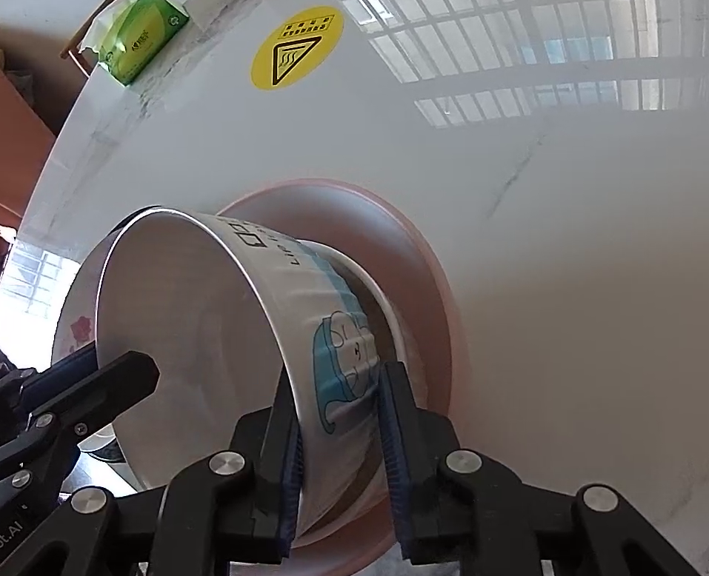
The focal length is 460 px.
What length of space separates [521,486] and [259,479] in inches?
1.89

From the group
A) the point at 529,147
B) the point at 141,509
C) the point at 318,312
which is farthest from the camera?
the point at 529,147

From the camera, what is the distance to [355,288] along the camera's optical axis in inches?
5.28

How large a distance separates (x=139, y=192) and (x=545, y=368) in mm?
396

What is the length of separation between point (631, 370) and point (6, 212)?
8.304ft

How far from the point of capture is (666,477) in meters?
0.140

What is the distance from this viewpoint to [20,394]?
14.4 cm

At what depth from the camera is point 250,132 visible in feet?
1.121

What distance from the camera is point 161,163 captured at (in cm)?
40.7

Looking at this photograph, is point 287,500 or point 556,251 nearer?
point 287,500

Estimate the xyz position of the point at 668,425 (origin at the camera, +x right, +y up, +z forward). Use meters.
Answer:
(0.127, -0.057, 0.146)

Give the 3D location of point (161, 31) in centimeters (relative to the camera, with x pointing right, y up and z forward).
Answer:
(-26.1, 34.6, 50.7)

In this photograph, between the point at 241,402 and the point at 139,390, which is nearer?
the point at 139,390

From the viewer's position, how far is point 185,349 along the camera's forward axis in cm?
17.4

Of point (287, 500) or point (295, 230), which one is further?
point (295, 230)

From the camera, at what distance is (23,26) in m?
1.453

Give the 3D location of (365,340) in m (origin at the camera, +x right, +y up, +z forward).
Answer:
(0.003, -0.014, 0.117)

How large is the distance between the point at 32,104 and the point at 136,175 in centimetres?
231.2

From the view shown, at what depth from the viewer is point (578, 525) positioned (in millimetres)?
64

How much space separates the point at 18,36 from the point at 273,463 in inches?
99.20

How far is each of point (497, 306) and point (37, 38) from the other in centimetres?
239.1

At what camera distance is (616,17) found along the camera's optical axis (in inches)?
8.03

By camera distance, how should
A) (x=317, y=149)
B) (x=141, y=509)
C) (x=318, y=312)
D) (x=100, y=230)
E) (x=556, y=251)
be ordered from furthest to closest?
1. (x=100, y=230)
2. (x=317, y=149)
3. (x=556, y=251)
4. (x=318, y=312)
5. (x=141, y=509)
